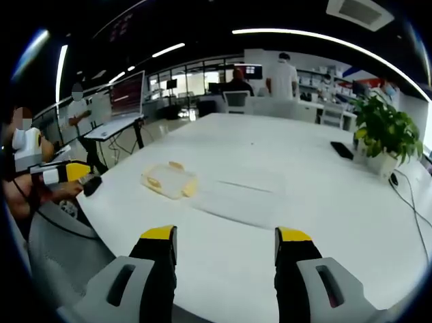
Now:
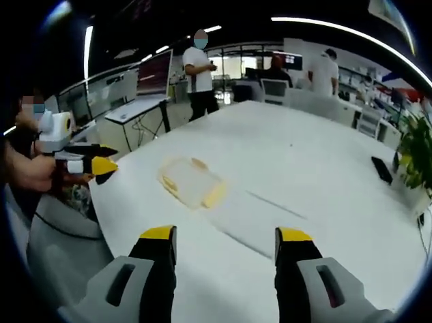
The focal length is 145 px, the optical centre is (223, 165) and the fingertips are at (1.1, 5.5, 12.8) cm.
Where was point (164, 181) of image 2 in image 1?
[148, 182]
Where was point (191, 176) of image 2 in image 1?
[171, 176]
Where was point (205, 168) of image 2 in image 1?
[181, 168]
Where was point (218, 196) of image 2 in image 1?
[197, 187]
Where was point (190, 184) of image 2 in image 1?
[171, 182]
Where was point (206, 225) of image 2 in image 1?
[189, 209]
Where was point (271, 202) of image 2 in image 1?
[242, 186]
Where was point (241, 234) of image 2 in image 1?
[224, 212]
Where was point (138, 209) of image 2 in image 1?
[128, 209]
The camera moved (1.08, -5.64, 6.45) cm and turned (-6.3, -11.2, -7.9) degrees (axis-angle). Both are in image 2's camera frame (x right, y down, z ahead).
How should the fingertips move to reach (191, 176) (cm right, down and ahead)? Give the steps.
In image 1: (171, 176)
Lens distortion: small
Corrected for the turn = (171, 176) rotated by (6.3, 11.2, 7.9) degrees = (201, 155)
Shift in y = 155 - 176 = -21 px
Pixels from centre = 155 - 165 = -10 px
Depth = (focal length * move down - pixels from centre * move ahead) / shift = (145 * (-5.64) - (-10) * 6.45) / (-21) = (-817.8 - (-64.5)) / (-21) = -753.3 / (-21) = 35.9 cm
Right of the camera ≈ -8.1 cm
Down from the camera ≈ 2.9 cm
From the fingertips = (right, down, depth) - fingertips = (-8.1, 2.9, 35.9) - (1.1, 5.5, 12.8) = (-9.2, -2.6, 23.1) cm
Between the fingers? no
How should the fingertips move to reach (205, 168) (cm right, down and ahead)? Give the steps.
In image 1: (181, 168)
Lens distortion: small
Corrected for the turn = (181, 168) rotated by (6.3, 11.2, 7.9) degrees = (211, 148)
Shift in y = 148 - 168 = -20 px
Pixels from centre = 148 - 165 = -17 px
Depth = (focal length * move down - pixels from centre * move ahead) / shift = (145 * (-5.64) - (-17) * 6.45) / (-20) = (-817.8 - (-109.65)) / (-20) = -708.15 / (-20) = 35.4 cm
Right of the camera = (x - centre x) * depth / focal length = (205 - 223) * 35.4 / 145 = -4.4 cm
Down from the camera = (y - centre y) * depth / focal length = (168 - 165) * 35.4 / 145 = 0.7 cm
From the fingertips = (right, down, depth) - fingertips = (-4.4, 0.7, 35.4) - (1.1, 5.5, 12.8) = (-5.5, -4.8, 22.6) cm
Between the fingers? no
